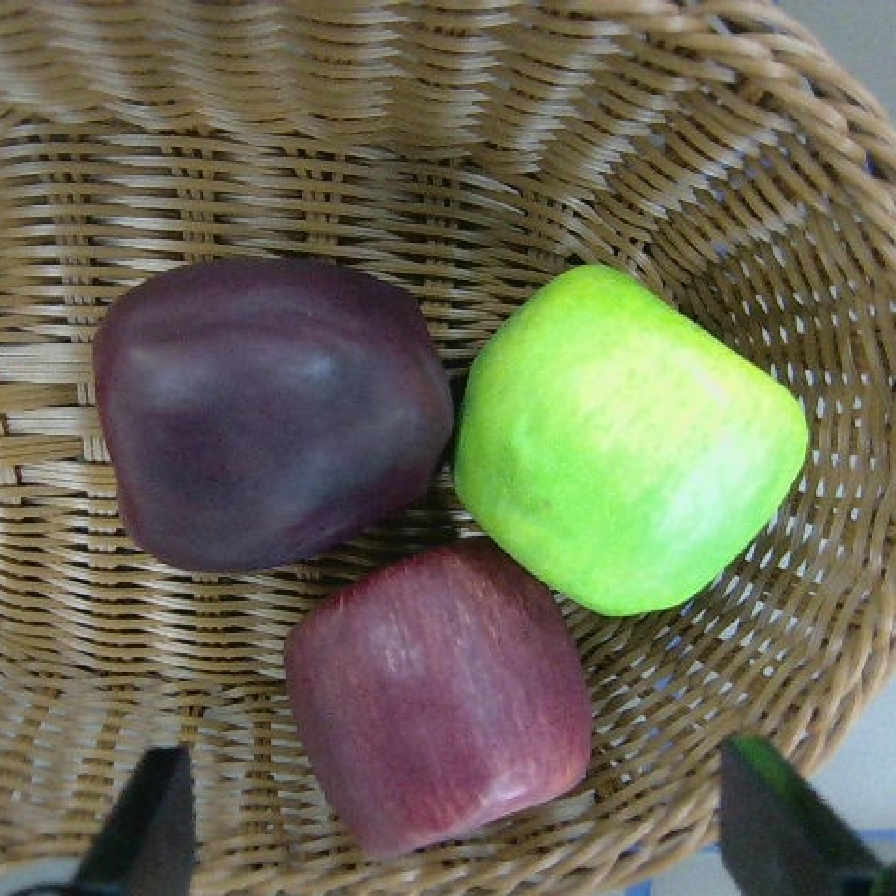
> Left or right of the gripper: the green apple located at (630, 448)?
right
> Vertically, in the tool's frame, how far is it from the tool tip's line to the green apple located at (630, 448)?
up 5.4 cm
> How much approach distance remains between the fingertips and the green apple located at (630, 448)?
3.7 cm
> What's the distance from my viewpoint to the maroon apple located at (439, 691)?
20.5 cm
